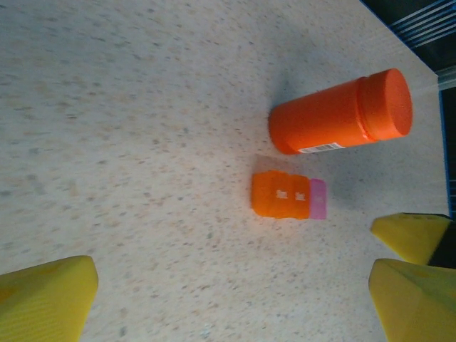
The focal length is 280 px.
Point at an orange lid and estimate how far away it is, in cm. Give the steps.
Position in the image: (385, 94)
Opposite edges: (381, 72), (391, 137)
Apparent size = √((391 - 381)² + (137 - 72)²) = 66 px
True size ≈ 4.7 cm
Distance = focal length · true size / apparent size = 280 · 4.7 / 66 = 19.9 cm
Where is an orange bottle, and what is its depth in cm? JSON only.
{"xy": [363, 110], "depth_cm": 19.8}
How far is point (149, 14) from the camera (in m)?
0.203
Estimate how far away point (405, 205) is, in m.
0.467
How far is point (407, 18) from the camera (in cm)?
50.6
